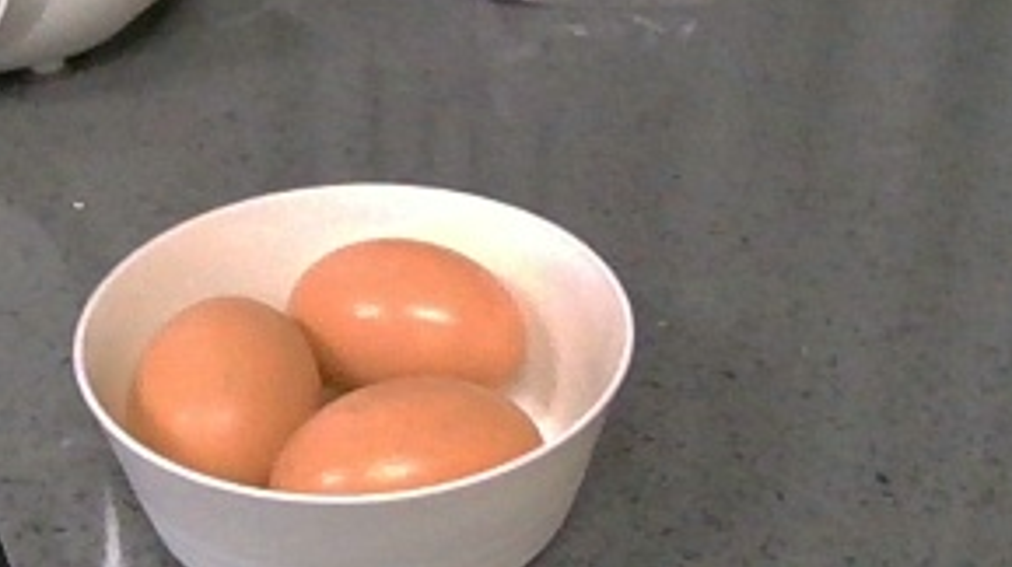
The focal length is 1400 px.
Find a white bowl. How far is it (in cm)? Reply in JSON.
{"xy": [407, 551], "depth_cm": 26.6}
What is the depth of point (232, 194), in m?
0.452
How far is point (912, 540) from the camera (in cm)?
31.0
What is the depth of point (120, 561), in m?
0.306
